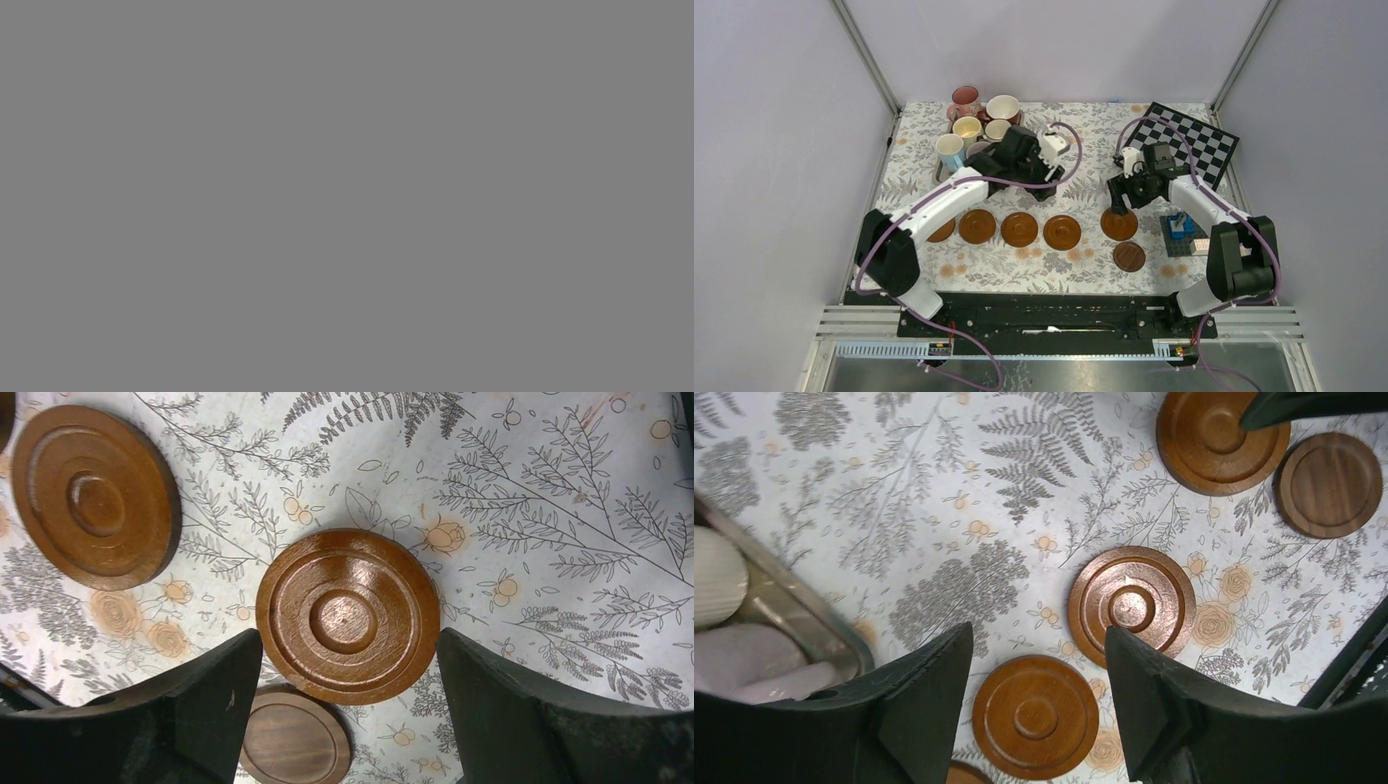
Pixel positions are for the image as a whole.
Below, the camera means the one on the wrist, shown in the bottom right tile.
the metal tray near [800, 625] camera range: 30.4cm
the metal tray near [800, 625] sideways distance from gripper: 20.9cm to the left
